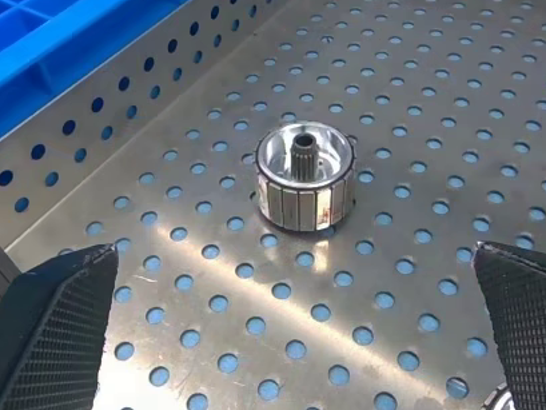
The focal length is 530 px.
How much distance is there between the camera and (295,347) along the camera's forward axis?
0.189 m

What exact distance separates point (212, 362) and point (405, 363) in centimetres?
6.7

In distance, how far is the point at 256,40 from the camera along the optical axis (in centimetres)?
31.0

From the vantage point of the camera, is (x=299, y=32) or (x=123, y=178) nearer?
(x=123, y=178)

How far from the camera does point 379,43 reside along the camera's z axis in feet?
1.008

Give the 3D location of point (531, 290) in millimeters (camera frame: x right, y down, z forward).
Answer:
(41, 14, 87)

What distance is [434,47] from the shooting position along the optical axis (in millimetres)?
303

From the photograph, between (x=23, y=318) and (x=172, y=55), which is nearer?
(x=23, y=318)

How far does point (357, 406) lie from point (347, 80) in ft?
0.567

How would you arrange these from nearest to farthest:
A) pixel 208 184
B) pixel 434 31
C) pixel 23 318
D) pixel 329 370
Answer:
pixel 23 318 < pixel 329 370 < pixel 208 184 < pixel 434 31

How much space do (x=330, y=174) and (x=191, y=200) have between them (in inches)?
2.50

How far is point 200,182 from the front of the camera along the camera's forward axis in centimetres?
23.8

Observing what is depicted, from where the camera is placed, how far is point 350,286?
0.204m

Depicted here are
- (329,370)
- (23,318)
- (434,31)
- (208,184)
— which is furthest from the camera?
(434,31)

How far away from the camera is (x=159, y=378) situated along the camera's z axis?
7.13 inches

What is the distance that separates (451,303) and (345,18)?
7.78 inches

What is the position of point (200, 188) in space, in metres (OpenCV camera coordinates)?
(-0.033, -0.007, 0.236)

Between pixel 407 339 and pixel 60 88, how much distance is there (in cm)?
16.5

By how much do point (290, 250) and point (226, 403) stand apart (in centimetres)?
6.6

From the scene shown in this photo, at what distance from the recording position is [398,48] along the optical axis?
303 millimetres

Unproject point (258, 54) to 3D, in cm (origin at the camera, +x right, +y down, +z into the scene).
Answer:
(-0.9, -8.7, 30.2)

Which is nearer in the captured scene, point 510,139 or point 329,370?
point 329,370

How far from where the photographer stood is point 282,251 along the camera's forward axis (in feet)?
0.703
